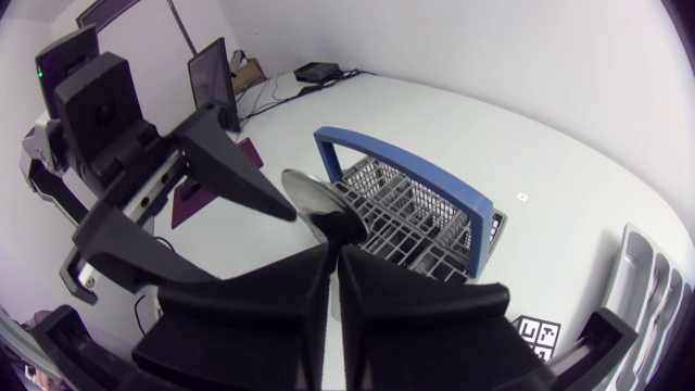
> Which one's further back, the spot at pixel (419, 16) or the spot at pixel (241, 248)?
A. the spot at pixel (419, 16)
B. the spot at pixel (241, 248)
A
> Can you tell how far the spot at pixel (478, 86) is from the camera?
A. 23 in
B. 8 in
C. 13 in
A
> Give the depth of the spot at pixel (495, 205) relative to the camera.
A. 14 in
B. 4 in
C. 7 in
A
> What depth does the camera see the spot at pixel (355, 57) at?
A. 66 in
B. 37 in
B
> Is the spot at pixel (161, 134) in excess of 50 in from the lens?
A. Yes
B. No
A
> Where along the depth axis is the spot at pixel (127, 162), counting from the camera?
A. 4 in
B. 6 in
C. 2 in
A
